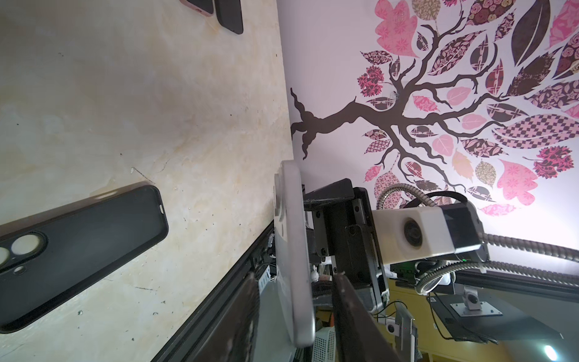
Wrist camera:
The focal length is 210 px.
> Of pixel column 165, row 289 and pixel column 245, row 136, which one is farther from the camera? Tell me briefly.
That would be pixel column 245, row 136.
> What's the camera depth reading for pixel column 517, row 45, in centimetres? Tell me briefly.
I'd estimate 49.7 centimetres.
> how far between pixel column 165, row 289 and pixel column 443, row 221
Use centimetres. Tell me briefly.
Looks like 34.8 centimetres.
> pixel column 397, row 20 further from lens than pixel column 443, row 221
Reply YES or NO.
YES
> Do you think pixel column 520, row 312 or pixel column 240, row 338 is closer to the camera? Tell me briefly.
Going with pixel column 240, row 338.
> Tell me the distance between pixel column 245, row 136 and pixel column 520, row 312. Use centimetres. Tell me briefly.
The distance is about 94.0 centimetres.
